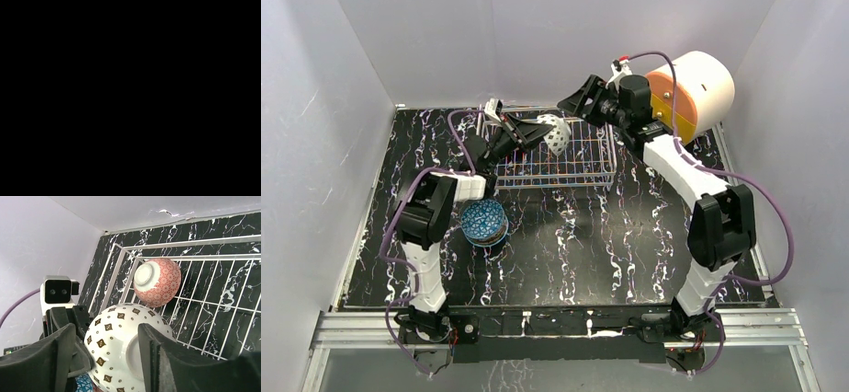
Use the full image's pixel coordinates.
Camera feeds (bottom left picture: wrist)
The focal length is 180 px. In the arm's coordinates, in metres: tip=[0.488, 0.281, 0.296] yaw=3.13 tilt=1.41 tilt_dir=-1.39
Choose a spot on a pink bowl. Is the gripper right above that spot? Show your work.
Pink bowl: pixel (159, 284)
Where the gripper would land: (223, 358)
Offset right in the image ≈ -0.055 m
Offset up in the image ≈ 0.143 m
Image right, in the arm's axes = (cos(yaw), sin(yaw)) = (cos(3.13), sin(3.13)) = (-1.000, 0.012)
Image up, in the arm's axes = (-sin(yaw), cos(yaw)) = (-0.012, -1.000)
Move = offset right × image right + offset up × image up = -0.055 × (-1.000, 0.012) + 0.143 × (-0.012, -1.000) = (0.053, -0.144) m
Target = tip + move = (0.488, 0.281) + (0.053, -0.144) = (0.541, 0.137) m
Distance to move = √(0.053² + (-0.144)²) = 0.153 m
Lined up (within 0.02 m)? 0.153 ≥ 0.02, so no
